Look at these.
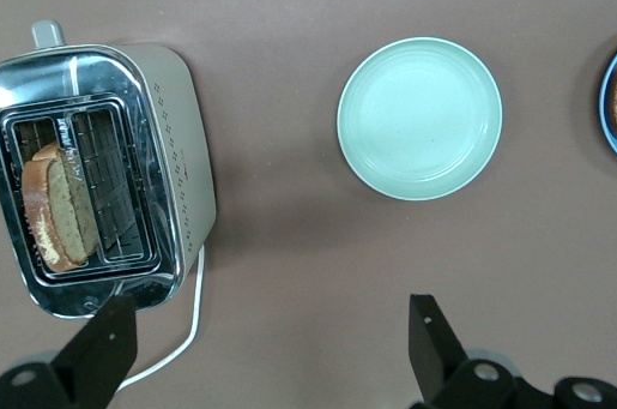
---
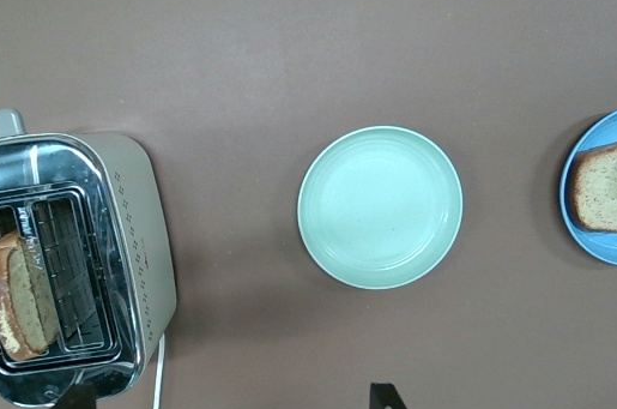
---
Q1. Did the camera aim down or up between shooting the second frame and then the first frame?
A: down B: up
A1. A: down

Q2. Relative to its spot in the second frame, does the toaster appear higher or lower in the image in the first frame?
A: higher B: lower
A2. A: higher

